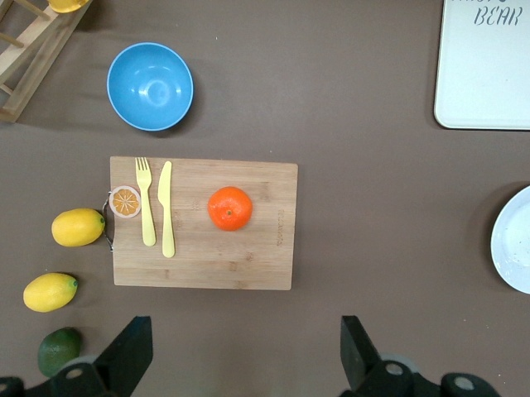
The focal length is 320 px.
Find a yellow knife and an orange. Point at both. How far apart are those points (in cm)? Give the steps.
Yellow knife: at (164, 184), depth ≈ 56.4 cm
Orange: at (228, 204), depth ≈ 52.2 cm
Gap in the image plane ≈ 12.4 cm
Depth gap = 56.4 − 52.2 = 4.2 cm
Distance = √(gap in the image plane² + depth gap²) = √(12.4² + 4.2²) = 13.1 cm
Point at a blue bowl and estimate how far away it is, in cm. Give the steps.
Position in the image: (150, 82)
Opposite edges: (150, 42), (150, 131)
Size in pixels = 131 − 42 = 89 px
Actual size ≈ 13.8 cm
Distance from the camera = focal length × actual size / size in pixels = 320 × 13.8 / 89 = 49.6 cm
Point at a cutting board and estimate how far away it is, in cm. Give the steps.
Position in the image: (247, 258)
Opposite edges: (114, 220), (294, 227)
Size in pixels = √((294 − 114)² + (227 − 220)²) = 180 px
Actual size ≈ 32.3 cm
Distance from the camera = focal length × actual size / size in pixels = 320 × 32.3 / 180 = 57.4 cm
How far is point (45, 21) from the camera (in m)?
0.492
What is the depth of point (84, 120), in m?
0.559
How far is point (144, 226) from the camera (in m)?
0.570
